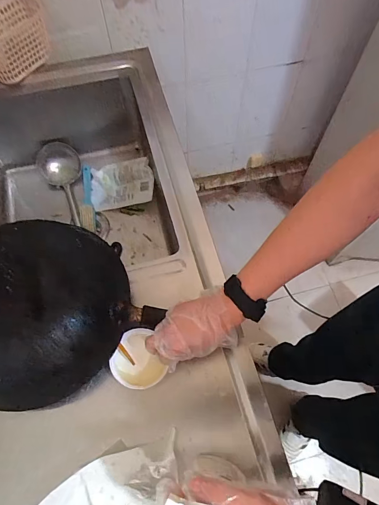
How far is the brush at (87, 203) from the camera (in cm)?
92.9
